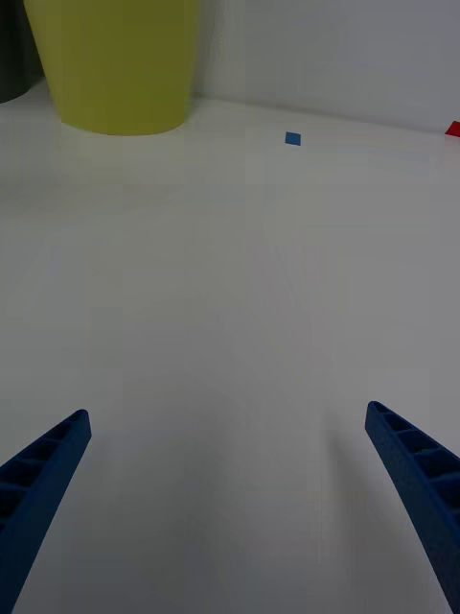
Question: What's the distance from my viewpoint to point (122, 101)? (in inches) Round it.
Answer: About 15 inches.

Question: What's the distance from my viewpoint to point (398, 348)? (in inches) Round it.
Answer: About 9 inches.

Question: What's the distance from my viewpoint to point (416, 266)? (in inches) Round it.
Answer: About 12 inches.

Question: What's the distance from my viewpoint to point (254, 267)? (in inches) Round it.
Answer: About 11 inches.

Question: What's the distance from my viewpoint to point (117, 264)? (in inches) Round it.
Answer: About 10 inches.

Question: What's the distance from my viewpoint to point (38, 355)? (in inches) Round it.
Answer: About 8 inches.

